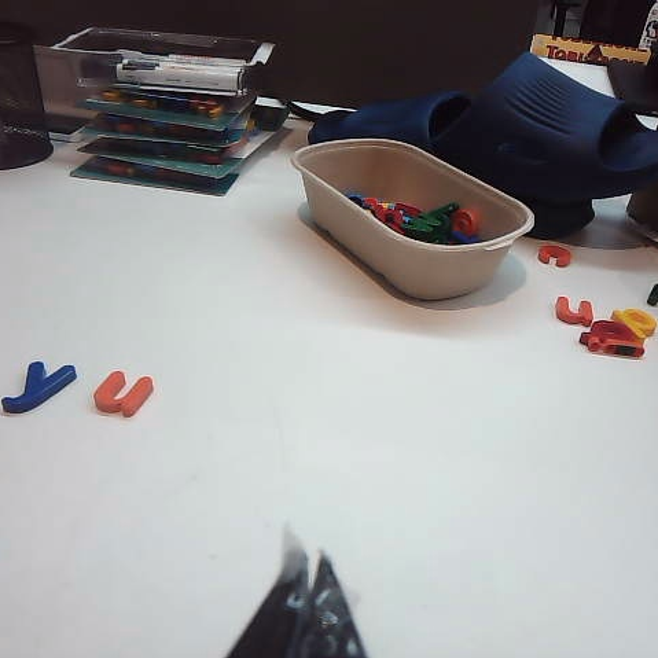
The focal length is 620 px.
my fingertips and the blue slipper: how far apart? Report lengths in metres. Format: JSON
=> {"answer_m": 0.437}
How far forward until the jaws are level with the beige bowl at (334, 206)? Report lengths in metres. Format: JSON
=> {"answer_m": 0.345}
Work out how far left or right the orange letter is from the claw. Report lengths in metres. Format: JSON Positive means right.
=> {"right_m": -0.109}
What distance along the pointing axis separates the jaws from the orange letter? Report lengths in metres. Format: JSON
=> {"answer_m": 0.173}
